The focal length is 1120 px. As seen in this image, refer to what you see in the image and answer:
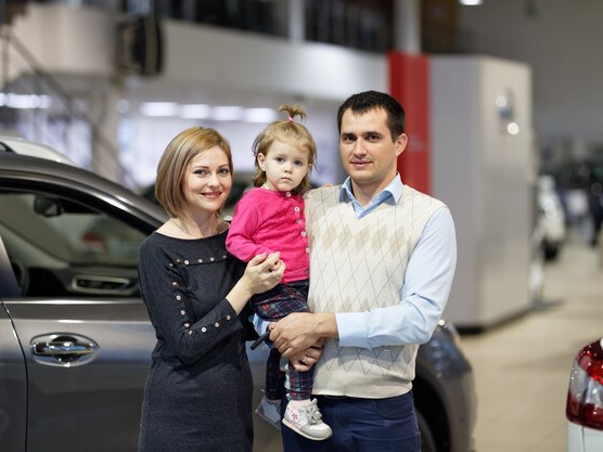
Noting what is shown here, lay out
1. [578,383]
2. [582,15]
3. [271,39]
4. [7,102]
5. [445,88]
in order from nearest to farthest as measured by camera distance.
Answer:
[578,383] < [445,88] < [7,102] < [271,39] < [582,15]

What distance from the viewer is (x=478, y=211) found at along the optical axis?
33.7 ft

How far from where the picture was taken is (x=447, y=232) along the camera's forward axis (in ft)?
9.37

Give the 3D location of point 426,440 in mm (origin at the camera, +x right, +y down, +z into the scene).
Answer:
(475, 814, 4249)

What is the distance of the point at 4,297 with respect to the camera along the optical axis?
11.8 feet

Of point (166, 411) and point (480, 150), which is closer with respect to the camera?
point (166, 411)

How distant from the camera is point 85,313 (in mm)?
3644

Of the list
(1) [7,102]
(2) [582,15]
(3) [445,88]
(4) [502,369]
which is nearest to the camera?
(4) [502,369]

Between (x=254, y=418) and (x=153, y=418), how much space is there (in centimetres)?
94

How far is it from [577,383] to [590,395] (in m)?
0.09

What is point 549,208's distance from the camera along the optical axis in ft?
68.5

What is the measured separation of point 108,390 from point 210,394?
0.80m

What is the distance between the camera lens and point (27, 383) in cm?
343

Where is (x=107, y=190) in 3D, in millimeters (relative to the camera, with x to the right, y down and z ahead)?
(-655, -121, 3783)

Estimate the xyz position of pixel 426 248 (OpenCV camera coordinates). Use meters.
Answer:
(0.32, 0.06, 2.82)

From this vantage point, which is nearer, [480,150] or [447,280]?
[447,280]

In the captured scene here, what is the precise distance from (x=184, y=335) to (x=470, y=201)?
7.71 m

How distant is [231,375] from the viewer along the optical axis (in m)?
2.89

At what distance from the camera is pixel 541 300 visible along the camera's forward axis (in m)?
13.1

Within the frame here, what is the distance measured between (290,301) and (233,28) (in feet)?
55.9

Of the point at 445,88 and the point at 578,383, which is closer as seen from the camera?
the point at 578,383

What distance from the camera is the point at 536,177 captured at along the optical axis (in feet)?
40.9

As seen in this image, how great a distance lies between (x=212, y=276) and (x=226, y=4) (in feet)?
55.1
